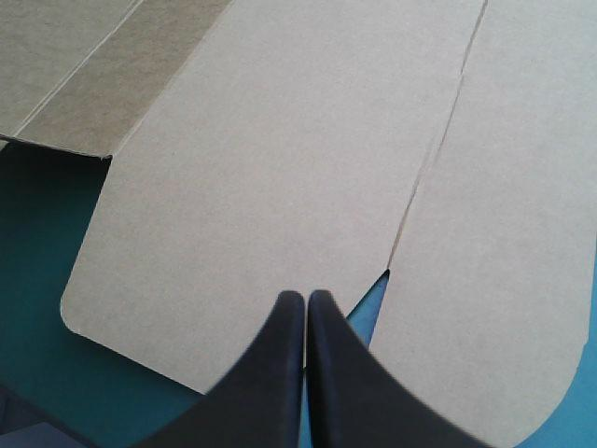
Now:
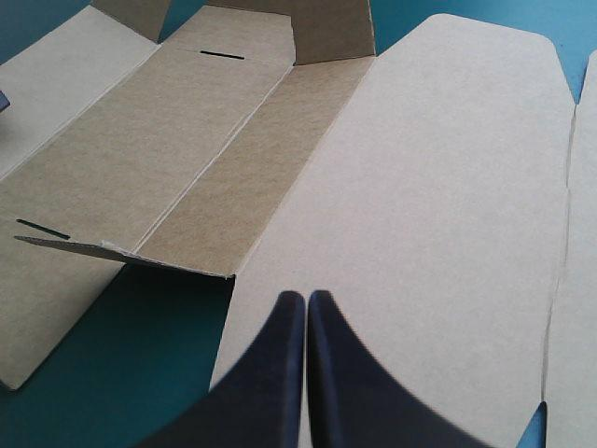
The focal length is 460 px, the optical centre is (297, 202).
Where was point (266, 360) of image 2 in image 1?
on the gripper
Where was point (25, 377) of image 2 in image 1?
out of view
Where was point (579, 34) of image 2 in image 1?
out of view
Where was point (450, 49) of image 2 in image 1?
out of view
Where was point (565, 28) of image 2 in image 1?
out of view
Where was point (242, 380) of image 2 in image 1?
on the gripper
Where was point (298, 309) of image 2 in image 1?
on the gripper
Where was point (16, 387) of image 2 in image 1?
out of view
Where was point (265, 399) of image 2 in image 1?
on the gripper
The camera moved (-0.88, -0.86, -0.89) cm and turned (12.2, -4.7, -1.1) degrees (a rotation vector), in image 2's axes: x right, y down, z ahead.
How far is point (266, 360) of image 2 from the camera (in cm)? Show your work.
Match in image 1: it moves with the camera, so can't triangulate
Estimated depth ≈ 8.4 cm
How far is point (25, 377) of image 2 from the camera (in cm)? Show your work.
Match in image 1: out of view, so can't triangulate
Estimated depth ≈ 28.2 cm
